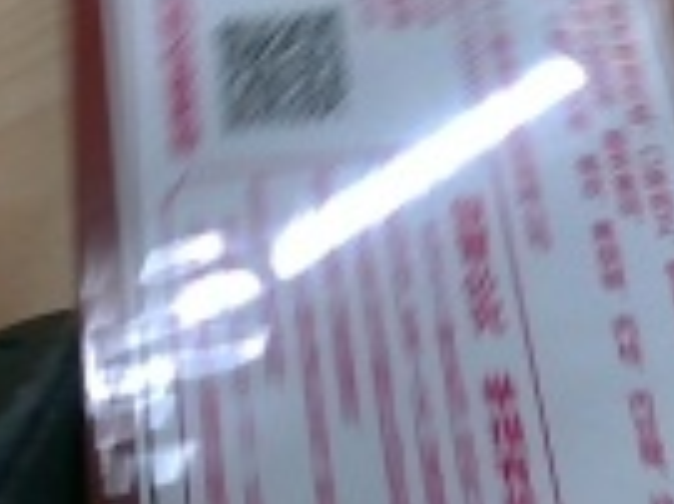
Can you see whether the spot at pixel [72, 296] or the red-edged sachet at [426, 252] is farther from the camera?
The spot at pixel [72, 296] is the more distant one.
